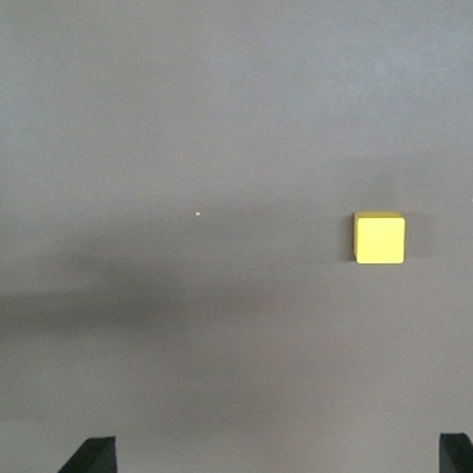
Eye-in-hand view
**In the gripper's own frame, what is the left/right and up/down move toward the cube? Roughly is fine.**
3 in right and 1 in up

